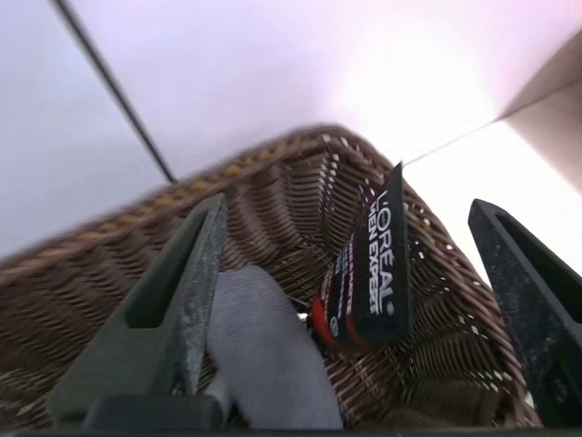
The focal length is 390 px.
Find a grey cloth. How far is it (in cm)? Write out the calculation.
Position in the image: (264, 352)
Edges: (227, 380), (308, 335)
Span in the image = √((308 - 227)² + (380 - 335)²) = 93 px
Real span ≈ 5.1 cm
Distance from the camera = focal length · real span / span in the image = 390 · 5.1 / 93 = 21.4 cm
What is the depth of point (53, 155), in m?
0.18
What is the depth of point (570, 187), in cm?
34.0
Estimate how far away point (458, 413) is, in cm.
20.1
